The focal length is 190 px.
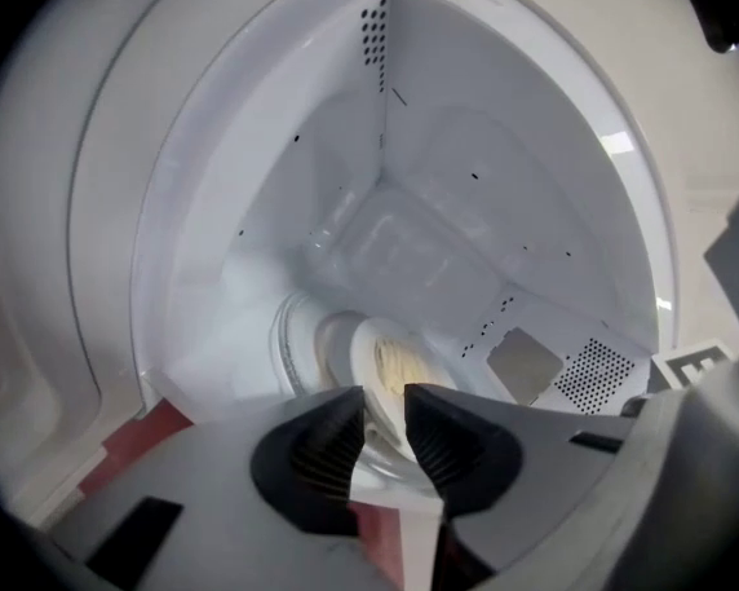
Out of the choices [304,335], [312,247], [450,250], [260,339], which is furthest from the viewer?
[450,250]

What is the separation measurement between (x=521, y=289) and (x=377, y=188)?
0.27m

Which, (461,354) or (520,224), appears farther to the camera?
(461,354)

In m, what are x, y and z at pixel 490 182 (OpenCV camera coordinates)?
(0.106, -0.099, 0.140)

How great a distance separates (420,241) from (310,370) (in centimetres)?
24.0

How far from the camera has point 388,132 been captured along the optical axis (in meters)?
0.14

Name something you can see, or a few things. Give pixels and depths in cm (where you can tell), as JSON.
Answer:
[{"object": "plate", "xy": [371, 353]}, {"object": "microwave", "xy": [407, 159], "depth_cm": 17.2}]

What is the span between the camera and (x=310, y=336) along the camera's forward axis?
0.484 feet

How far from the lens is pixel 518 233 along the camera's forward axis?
0.17 meters

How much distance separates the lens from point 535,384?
0.16 meters

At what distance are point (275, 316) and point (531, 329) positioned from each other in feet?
0.97

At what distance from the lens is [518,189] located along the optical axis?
12.3 centimetres

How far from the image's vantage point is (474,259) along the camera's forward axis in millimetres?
284

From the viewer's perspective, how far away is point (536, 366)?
17.6 cm

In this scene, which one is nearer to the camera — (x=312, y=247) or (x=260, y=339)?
(x=260, y=339)

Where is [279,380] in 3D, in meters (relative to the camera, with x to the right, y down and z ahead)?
(-0.052, 0.049, 0.102)

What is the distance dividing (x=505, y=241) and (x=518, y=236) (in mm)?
27

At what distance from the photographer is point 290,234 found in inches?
6.74
